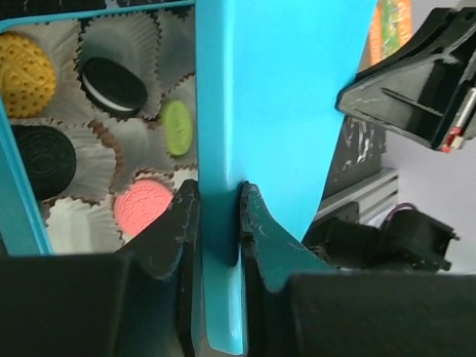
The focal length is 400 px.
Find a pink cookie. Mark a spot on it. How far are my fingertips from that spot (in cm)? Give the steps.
Where the fingertips would meet: at (224, 191), depth ≈ 14.9 cm
Pink cookie: at (144, 202), depth ≈ 28.7 cm
Forward = object depth − fingertip depth = 28.7 − 14.9 = 13.8 cm
Right of the fingertips ≈ -5.9 cm
Down from the fingertips ≈ 2.6 cm
Total distance = √(forward² + right² + down²) = √(13.8² + (-5.9)² + 2.6²) = 15.2 cm
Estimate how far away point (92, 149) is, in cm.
26.3
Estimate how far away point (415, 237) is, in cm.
45.8
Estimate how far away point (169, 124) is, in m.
0.305
